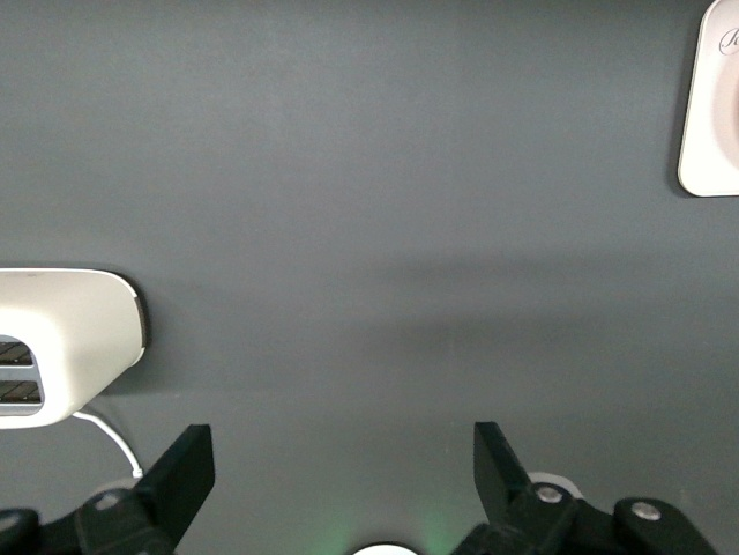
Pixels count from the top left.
Between the tray @ (708,115) and pixel (173,458), which is nearer the lens? Tell me briefly.

Pixel (173,458), it seems.

Report the depth value at pixel (25,317). Tell me briefly.

Approximately 16.9 inches.

Assess if pixel (582,413) is at a larger distance from the camera than pixel (651,137).

yep

How far from pixel (651,137) is the tray @ (708,115)? Tell me briefly.

Close to 2.5 inches.

Report the depth value at pixel (255,360). Tell me briefly.

Maybe 23.8 inches.

